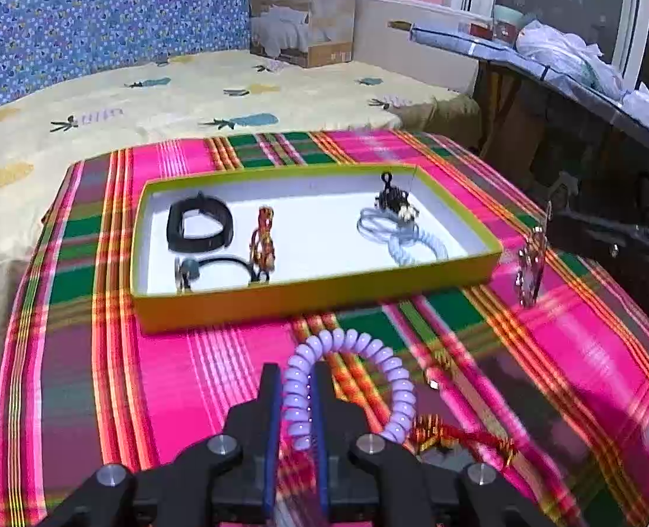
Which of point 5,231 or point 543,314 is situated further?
point 5,231

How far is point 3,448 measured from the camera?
0.393 ft

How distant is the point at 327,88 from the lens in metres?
1.066

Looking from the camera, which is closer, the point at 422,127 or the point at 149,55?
the point at 422,127

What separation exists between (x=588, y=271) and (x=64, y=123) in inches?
42.81

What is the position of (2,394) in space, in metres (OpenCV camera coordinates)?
(-0.195, 0.079, 0.144)

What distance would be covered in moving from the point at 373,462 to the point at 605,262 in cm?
13.8

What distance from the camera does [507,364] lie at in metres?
0.228

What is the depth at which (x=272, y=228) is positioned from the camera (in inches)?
12.12

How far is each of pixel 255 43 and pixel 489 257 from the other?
1.634 meters

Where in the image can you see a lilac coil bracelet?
[376, 352]

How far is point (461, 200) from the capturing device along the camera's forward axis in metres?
0.406

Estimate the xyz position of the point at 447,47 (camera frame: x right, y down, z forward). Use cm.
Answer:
(25.9, -44.2, 61.7)

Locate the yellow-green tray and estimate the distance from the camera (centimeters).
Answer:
(317, 296), 23.1 centimeters

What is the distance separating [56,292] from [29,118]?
938mm

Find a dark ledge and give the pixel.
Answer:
[593,93]

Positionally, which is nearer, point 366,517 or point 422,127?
point 366,517

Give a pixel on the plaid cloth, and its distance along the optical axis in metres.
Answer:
(211, 364), 0.198 metres

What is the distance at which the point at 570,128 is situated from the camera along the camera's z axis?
3.373 feet

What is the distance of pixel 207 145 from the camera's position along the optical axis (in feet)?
1.405

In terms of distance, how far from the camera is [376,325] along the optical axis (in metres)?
0.241
